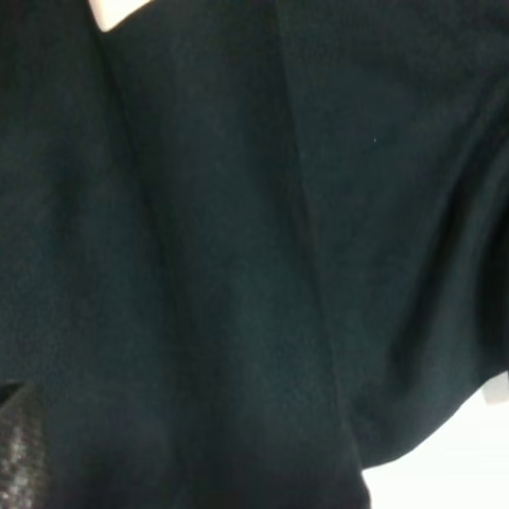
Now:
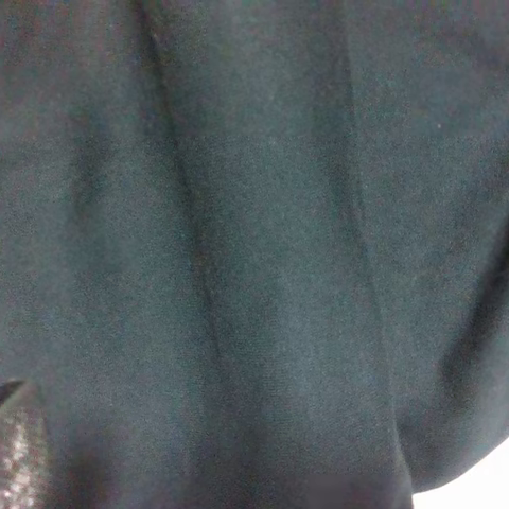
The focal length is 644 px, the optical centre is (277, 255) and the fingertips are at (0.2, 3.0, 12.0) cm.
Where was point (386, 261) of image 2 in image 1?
[334, 260]
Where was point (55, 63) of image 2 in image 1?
[35, 103]
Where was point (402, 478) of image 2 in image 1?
[352, 462]
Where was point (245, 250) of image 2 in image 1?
[201, 258]
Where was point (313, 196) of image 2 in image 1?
[256, 209]
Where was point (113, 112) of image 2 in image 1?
[87, 144]
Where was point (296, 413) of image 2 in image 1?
[256, 398]
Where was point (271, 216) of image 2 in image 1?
[221, 228]
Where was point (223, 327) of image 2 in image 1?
[189, 325]
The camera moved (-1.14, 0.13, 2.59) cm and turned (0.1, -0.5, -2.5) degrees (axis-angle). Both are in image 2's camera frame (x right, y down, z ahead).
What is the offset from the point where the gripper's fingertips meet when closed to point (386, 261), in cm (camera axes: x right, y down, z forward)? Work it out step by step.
In image 1: (334, 260)
Lens distortion: small
With the camera's turn undone = (334, 260) rotated by (-0.1, 0.5, 2.5) degrees = (339, 264)
Parallax in x = 339 - 386 = -47 px
Pixels from centre = 339 - 277 = 62 px
Depth = (focal length · move right - pixels from centre · move ahead) / parallax = (644 · (-1.14) - 62 · 2.59) / (-47) = (-734.16 - 160.58) / (-47) = -894.74 / (-47) = 19.0 cm
Right of the camera = (x - centre x) · depth / focal length = (386 - 277) · 19.0 / 644 = 3.2 cm
Down from the camera = (y - centre y) · depth / focal length = (261 - 255) · 19.0 / 644 = 0.2 cm
From the fingertips = (right, down, depth) - fingertips = (3.2, 0.2, 19.0) - (0.2, 3.0, 12.0) = (3.0, -2.8, 7.0) cm
Would the fingertips close on that exact spot? no
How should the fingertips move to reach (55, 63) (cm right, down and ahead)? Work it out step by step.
In image 1: (35, 103)
Lens distortion: small
With the camera's turn undone = (35, 103) rotated by (-0.1, 0.5, 2.5) degrees = (48, 94)
Parallax in y = 94 - 63 = 31 px
Pixels from centre = 94 - 255 = -161 px
Depth = (focal length · move down - pixels from centre · move ahead) / parallax = (644 · 0.13 - (-161) · 2.59) / 31 = (83.72 - (-416.99)) / 31 = 500.71 / 31 = 16.2 cm
Right of the camera = (x - centre x) · depth / focal length = (55 - 277) · 16.2 / 644 = -5.6 cm
Down from the camera = (y - centre y) · depth / focal length = (63 - 255) · 16.2 / 644 = -4.8 cm
From the fingertips = (right, down, depth) - fingertips = (-5.6, -4.8, 16.2) - (0.2, 3.0, 12.0) = (-5.8, -7.8, 4.2) cm
Would the fingertips close on that exact spot? no
